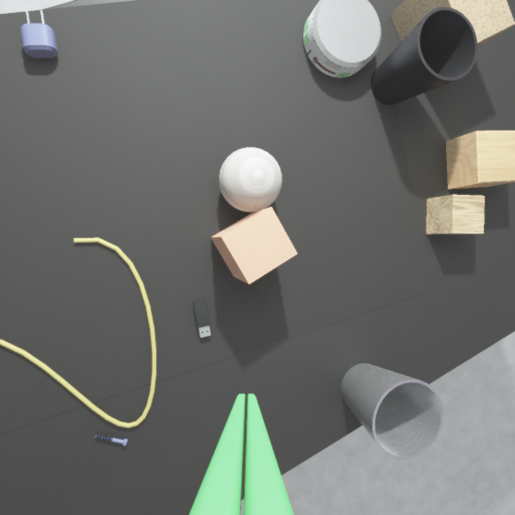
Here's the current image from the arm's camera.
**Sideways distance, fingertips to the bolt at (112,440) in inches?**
6.0 to the left

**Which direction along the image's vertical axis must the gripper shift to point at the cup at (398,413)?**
down

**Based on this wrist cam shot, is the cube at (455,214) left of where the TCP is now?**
No

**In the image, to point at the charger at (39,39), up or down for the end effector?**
up

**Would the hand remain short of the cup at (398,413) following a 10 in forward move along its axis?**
No

